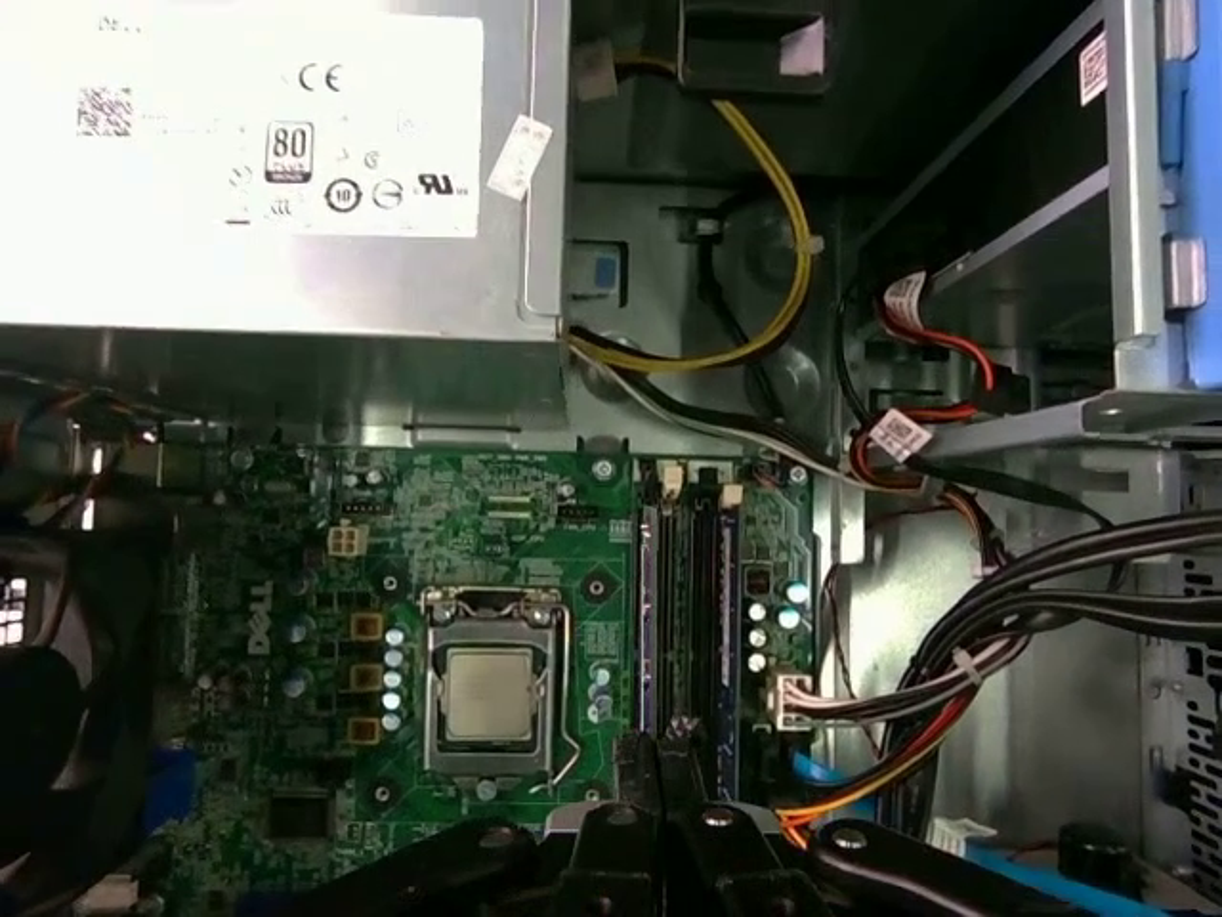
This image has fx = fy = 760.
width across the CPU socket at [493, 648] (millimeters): 45
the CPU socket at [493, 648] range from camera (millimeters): 270
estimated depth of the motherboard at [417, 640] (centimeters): 27
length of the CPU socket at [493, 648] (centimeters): 7
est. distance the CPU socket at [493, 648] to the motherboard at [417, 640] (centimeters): 3
